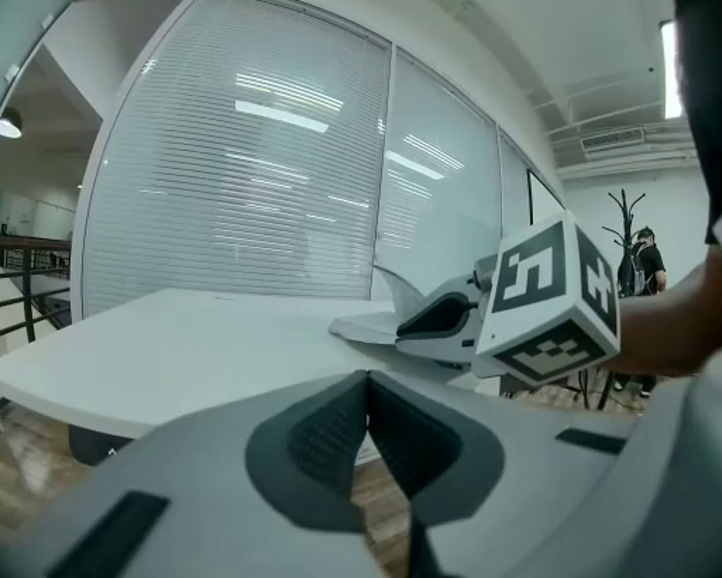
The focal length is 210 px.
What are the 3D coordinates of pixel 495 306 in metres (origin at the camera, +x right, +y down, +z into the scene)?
(0.086, 0.013, 0.123)

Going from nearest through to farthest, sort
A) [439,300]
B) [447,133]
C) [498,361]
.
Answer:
[498,361]
[439,300]
[447,133]

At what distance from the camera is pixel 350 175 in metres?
0.771

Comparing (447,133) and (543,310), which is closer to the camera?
(543,310)

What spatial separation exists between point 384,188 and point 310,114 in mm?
427

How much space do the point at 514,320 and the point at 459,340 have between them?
0.253ft

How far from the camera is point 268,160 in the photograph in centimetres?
62.2

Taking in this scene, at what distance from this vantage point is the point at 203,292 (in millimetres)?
568

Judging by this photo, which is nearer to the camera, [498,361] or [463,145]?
[498,361]

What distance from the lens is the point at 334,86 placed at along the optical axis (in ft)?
2.197

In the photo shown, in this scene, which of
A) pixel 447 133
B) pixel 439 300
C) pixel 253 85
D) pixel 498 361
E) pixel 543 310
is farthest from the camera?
pixel 447 133

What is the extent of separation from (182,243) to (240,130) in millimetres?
427

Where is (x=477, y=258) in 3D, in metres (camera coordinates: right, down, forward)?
(0.724, -0.178, 1.216)

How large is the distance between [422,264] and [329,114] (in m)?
0.787

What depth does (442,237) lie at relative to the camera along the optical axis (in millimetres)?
1047

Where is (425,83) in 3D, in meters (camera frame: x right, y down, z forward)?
(0.374, -1.173, 0.871)

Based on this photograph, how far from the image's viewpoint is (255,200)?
2.063 ft

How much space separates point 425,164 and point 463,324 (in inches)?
40.56

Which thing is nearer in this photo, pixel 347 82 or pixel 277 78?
pixel 277 78

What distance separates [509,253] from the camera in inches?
5.33

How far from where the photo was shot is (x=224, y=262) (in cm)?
61.2

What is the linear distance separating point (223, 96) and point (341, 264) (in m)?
0.774

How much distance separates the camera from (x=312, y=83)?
627mm
